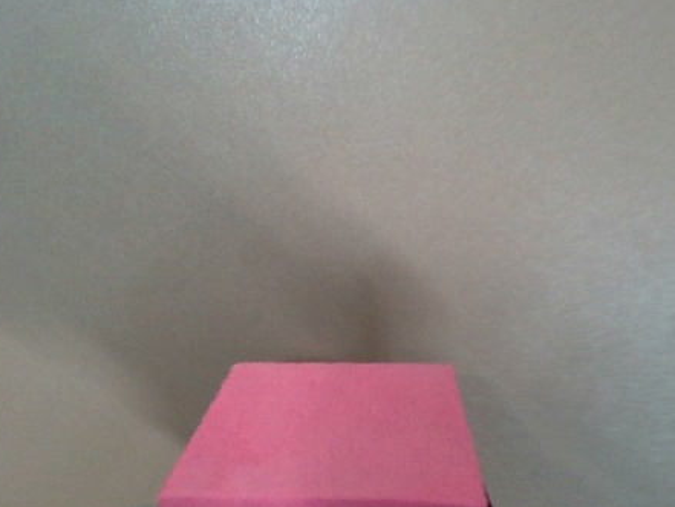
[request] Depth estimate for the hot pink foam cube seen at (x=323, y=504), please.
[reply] 11.0 cm
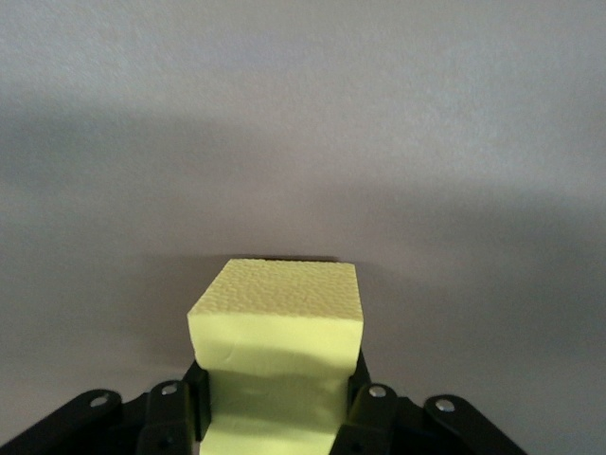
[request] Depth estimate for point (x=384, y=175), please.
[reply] 17.7 cm
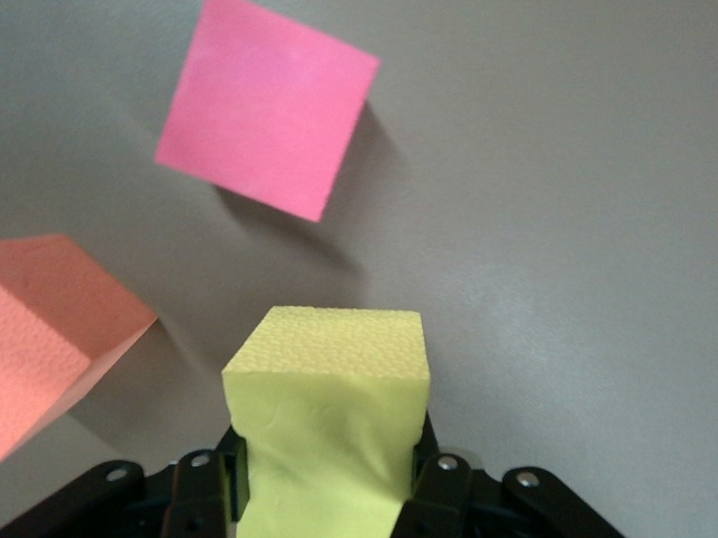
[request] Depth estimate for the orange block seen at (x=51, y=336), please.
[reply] 15.1 cm
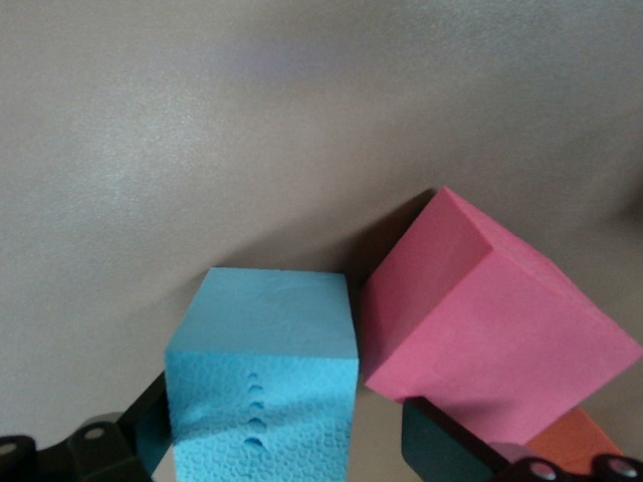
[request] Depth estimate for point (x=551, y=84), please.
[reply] 14.9 cm
